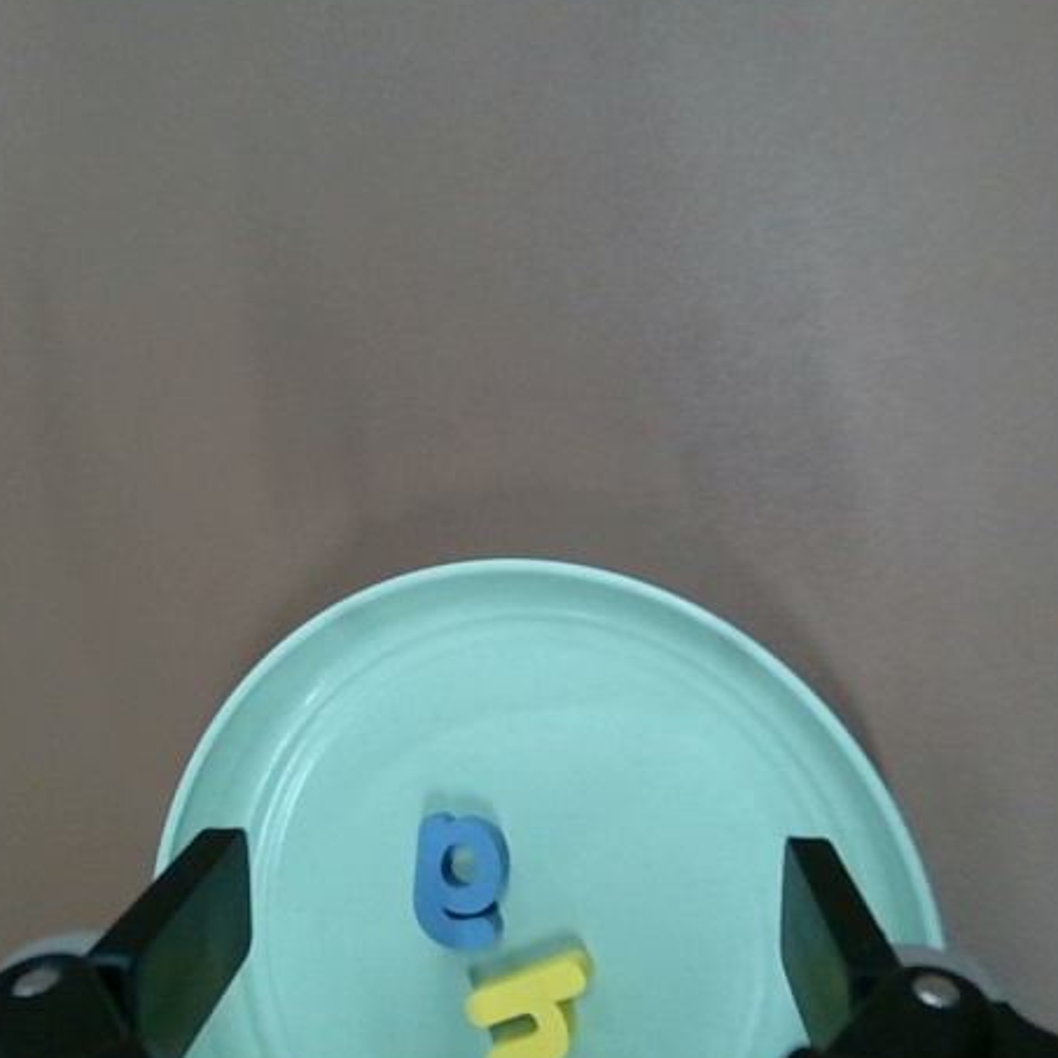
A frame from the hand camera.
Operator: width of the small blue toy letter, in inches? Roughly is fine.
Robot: 1 inch.
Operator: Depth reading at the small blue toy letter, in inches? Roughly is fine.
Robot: 9 inches.
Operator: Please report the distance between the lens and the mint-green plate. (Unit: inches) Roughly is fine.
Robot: 9 inches.
